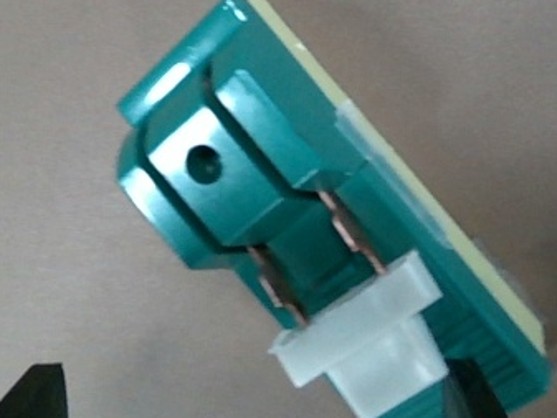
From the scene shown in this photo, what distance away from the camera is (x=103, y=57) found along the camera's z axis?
0.617ft

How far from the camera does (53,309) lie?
0.22 metres

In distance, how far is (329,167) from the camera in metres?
0.13

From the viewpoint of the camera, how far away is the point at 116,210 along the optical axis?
0.20 meters

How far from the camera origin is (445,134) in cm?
16.5

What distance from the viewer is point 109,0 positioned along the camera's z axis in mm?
182

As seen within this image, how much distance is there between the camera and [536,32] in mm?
151

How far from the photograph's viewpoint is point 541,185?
162mm

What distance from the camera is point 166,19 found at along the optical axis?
0.18 metres

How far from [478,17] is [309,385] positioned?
11.8 cm

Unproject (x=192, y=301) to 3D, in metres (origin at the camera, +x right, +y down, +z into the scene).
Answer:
(-0.027, 0.028, 0.204)

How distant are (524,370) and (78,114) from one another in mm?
143

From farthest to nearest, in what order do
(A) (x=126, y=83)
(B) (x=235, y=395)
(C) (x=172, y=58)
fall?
(B) (x=235, y=395) > (A) (x=126, y=83) > (C) (x=172, y=58)

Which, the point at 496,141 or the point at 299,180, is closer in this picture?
the point at 299,180

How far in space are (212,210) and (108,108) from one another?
7.3 cm

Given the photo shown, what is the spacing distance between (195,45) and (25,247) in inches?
4.19

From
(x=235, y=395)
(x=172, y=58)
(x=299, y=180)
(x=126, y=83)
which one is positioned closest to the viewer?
(x=299, y=180)

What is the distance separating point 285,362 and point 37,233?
0.363ft

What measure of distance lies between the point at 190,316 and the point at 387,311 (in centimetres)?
8.8

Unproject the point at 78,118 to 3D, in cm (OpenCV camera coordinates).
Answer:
(-6.1, -2.8, 19.7)

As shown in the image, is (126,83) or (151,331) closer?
(126,83)

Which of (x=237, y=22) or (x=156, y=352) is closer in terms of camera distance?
(x=237, y=22)

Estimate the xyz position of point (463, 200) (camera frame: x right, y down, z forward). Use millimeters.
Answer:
(49, -2, 169)
